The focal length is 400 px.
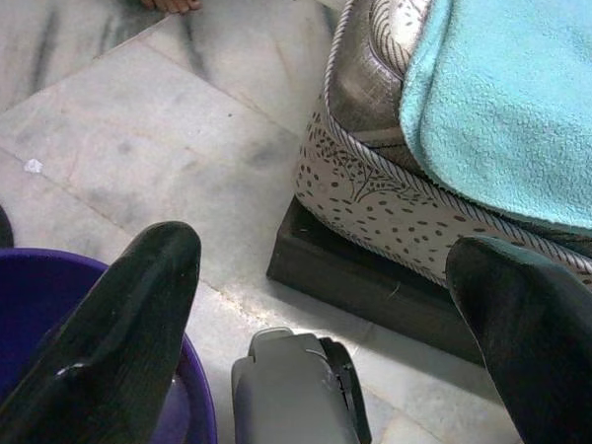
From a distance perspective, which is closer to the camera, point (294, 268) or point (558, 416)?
point (558, 416)

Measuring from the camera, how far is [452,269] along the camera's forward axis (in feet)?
0.33

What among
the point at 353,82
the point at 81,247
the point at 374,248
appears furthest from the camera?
the point at 81,247

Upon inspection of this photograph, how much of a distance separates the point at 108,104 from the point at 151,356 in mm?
723

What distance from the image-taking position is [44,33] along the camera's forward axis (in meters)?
0.73

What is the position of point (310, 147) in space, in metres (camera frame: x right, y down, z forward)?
(0.011, -0.059, 0.319)

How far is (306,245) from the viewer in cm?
42.7

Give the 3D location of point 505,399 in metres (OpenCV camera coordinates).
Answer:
(0.041, 0.035, 0.078)

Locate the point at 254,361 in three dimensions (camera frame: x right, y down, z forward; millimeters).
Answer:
(-27, 91, 260)

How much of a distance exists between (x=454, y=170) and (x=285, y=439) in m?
0.17

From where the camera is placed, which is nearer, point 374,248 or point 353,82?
point 353,82

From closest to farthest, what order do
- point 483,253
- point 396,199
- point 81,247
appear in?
point 483,253 < point 396,199 < point 81,247

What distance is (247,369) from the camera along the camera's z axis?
253 mm

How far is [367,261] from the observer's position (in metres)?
0.42

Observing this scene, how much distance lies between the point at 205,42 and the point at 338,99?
60.1 centimetres

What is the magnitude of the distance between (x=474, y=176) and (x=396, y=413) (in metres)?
0.46

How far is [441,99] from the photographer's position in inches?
8.62

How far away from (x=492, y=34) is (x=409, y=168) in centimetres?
9.0

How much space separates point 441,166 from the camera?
0.23 m

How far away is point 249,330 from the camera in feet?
1.89

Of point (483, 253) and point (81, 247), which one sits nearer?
point (483, 253)

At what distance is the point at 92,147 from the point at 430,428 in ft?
2.22

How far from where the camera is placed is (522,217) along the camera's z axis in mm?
236
